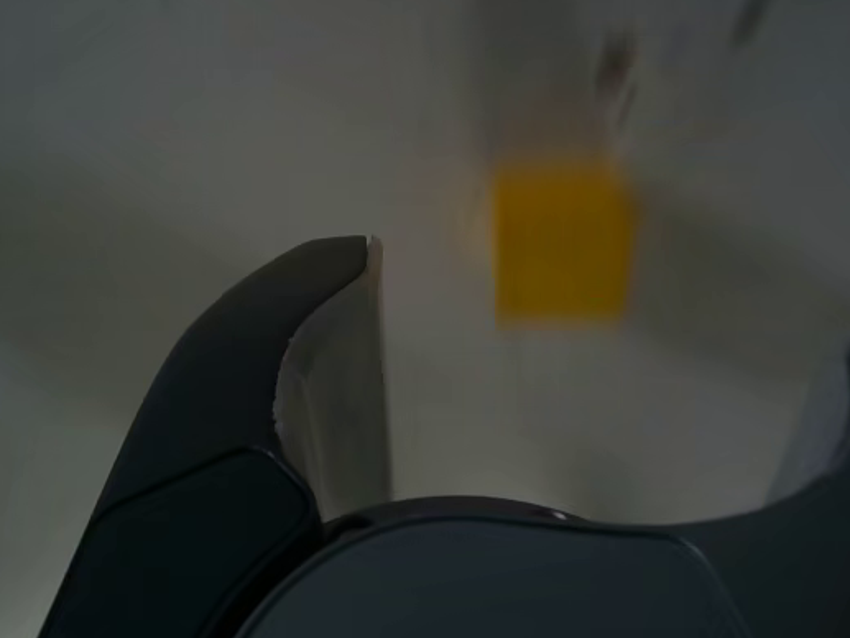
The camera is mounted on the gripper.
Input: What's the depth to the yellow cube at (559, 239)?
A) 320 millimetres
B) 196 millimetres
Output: B
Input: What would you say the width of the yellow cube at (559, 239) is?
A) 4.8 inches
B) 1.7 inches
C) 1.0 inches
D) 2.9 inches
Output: B
